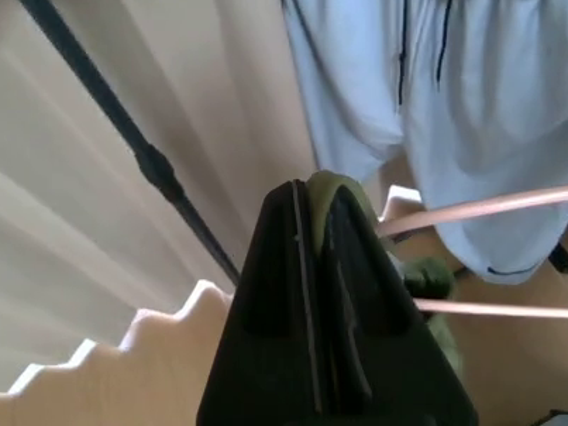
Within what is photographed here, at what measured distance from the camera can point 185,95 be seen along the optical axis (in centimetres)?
76.9

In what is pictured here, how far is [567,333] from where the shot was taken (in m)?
1.116

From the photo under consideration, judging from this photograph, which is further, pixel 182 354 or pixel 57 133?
pixel 182 354

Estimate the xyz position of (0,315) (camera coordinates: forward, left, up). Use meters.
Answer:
(0.933, 0.592, -0.213)

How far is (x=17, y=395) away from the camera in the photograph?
1.320 metres

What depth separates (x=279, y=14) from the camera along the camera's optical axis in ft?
1.986

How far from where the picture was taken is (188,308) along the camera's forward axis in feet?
4.396

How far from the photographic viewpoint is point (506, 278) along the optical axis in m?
0.943

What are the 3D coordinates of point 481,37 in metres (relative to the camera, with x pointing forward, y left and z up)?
(0.534, -0.226, 0.203)

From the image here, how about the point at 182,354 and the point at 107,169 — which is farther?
the point at 182,354

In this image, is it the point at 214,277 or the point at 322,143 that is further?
the point at 214,277

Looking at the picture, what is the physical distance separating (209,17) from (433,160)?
0.418 meters

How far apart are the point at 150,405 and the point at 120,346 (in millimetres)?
199

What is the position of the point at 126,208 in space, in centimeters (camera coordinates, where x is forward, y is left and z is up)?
(92.0, 32.1, 1.1)

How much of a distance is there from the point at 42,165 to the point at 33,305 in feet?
1.357

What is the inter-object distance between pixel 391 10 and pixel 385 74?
0.350 ft

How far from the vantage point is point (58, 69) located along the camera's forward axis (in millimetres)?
634

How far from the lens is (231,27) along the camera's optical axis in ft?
2.058

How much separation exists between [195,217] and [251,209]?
46.0 centimetres

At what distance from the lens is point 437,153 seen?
2.466 feet

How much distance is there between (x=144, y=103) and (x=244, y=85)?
0.161 m
